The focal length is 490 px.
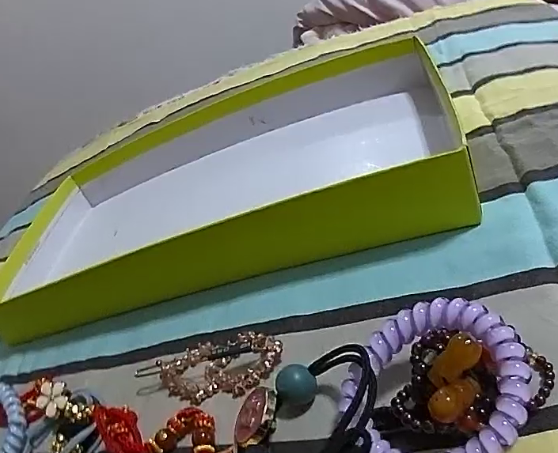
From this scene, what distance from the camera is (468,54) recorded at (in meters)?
0.30

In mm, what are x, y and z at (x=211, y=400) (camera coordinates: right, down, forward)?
(-25, 62, 167)

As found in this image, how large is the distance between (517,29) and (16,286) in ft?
1.29

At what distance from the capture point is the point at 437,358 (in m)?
0.11

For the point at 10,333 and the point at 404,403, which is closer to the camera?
the point at 404,403

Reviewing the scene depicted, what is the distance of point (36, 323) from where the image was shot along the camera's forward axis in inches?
9.84

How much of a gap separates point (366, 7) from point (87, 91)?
928 millimetres

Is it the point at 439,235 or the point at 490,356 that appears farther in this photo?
the point at 439,235

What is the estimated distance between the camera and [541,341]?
12.8cm

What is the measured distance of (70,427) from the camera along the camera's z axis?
17.3cm

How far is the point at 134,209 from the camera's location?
0.33 meters

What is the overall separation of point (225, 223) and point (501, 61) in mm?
210

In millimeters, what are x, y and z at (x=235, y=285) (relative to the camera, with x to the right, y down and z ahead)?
(-19, 25, 213)

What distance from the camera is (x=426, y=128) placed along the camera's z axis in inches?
9.66

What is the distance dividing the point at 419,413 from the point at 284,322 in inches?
3.07

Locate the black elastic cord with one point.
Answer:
[341, 433]

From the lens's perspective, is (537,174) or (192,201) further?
(192,201)

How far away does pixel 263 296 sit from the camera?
7.80 inches

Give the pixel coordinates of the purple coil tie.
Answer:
[508, 412]
